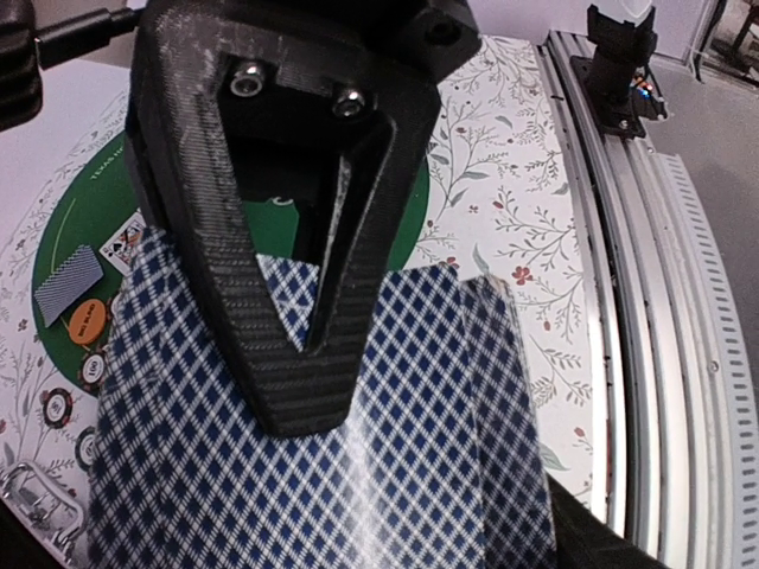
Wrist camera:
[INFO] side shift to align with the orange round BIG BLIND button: left by 27.9 cm
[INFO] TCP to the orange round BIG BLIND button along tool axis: 20.9 cm
